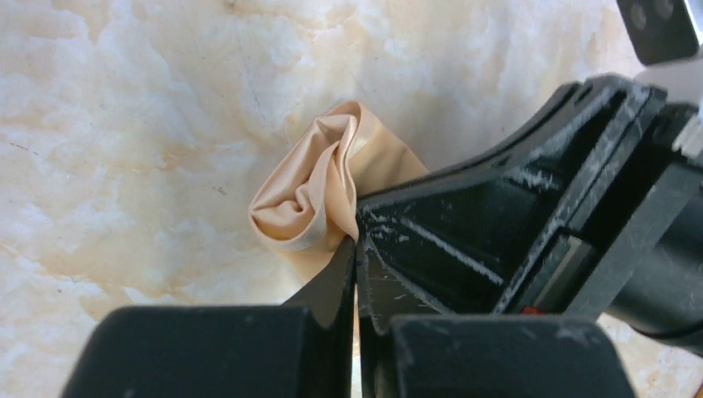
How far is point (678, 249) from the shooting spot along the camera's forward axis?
0.376 ft

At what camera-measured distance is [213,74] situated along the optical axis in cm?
15.9

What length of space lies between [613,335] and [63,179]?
1.146 ft

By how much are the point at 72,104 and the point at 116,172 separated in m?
0.03

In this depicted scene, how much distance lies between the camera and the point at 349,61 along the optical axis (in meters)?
0.18

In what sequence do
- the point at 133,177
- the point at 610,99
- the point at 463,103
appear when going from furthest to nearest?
the point at 463,103 → the point at 133,177 → the point at 610,99

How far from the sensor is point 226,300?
0.17 metres

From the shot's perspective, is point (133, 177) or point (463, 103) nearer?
point (133, 177)

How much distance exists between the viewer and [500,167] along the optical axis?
0.412ft

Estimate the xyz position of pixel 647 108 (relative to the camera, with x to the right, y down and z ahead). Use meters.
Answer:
(0.086, -0.027, 0.105)

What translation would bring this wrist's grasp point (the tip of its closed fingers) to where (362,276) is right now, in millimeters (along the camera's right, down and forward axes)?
(1, 2, -49)

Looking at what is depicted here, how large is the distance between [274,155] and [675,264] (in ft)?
0.52

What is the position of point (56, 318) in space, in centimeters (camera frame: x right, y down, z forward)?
(-12.6, 5.0, 14.8)

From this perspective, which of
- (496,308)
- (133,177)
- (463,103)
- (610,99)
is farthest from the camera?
(463,103)

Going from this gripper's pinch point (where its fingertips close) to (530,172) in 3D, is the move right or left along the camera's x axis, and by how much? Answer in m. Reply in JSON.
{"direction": "right", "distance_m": 0.059}

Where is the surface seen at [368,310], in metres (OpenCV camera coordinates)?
(0.002, 0.024, 0.076)

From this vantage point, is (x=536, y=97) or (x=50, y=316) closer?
(x=50, y=316)

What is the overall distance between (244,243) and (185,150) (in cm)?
5.0

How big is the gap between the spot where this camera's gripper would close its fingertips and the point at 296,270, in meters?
0.04

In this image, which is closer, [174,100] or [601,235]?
[601,235]

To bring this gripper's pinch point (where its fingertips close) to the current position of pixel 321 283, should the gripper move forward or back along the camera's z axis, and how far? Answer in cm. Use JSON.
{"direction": "back", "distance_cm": 5.4}

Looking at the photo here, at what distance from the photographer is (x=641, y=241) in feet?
0.35

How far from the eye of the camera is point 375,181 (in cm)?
17.3

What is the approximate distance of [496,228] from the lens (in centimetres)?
13.6

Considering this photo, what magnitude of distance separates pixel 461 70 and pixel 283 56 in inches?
3.86

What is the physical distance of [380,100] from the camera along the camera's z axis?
0.19 metres
